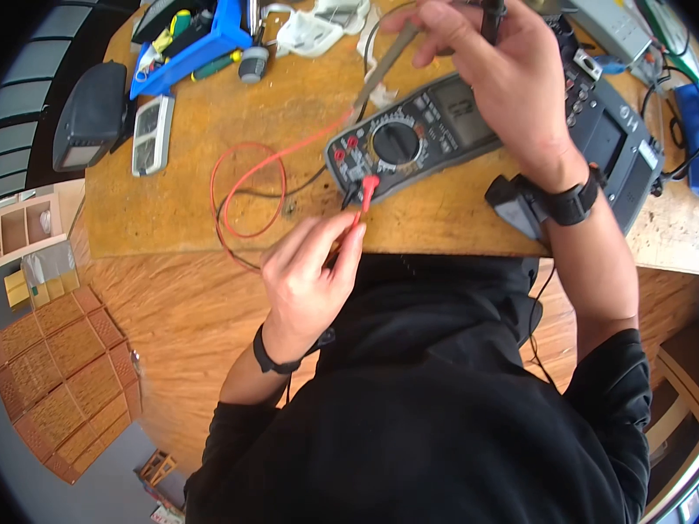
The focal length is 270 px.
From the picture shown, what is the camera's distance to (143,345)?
2.374m

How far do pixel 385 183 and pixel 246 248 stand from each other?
0.702 feet

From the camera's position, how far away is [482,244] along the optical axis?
271 mm

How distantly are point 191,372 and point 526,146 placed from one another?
2.621 m

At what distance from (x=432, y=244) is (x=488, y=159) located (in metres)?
0.116

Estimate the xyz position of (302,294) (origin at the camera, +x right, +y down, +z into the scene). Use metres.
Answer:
(-0.038, 0.026, 0.214)

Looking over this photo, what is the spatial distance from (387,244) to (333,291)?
95mm

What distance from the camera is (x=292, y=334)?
0.832 feet

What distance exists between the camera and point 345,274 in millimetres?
247

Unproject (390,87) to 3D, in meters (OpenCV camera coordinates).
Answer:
(0.043, -0.198, 0.253)

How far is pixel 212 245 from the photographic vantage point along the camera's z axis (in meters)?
0.373

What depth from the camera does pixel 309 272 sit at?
21.2cm

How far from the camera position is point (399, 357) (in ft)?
0.885

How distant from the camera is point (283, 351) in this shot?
272 mm

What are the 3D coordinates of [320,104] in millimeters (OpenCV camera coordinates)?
(-37, -188, 279)

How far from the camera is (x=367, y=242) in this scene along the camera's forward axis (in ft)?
1.008
